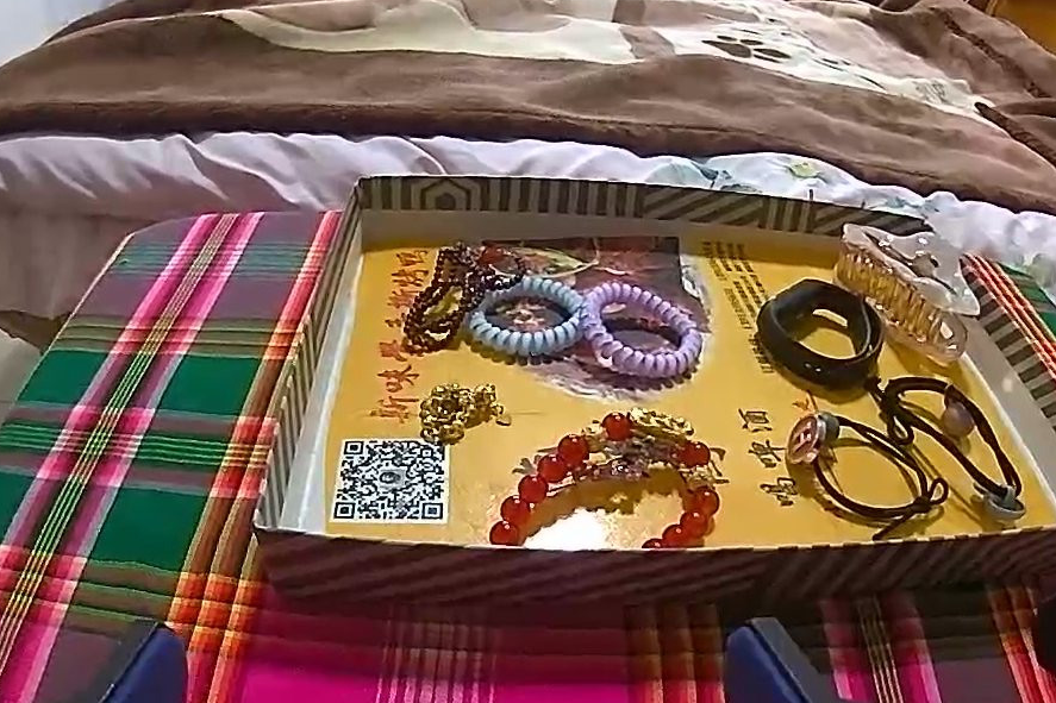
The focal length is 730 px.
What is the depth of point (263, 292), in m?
0.344
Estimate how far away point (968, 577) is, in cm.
21.0
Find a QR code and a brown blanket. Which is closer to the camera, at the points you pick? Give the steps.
QR code: pixel (392, 478), depth ≈ 25.2 cm
Brown blanket: pixel (358, 32), depth ≈ 79.8 cm
Depths: 25.2 < 79.8
Answer: QR code
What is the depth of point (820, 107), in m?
0.775
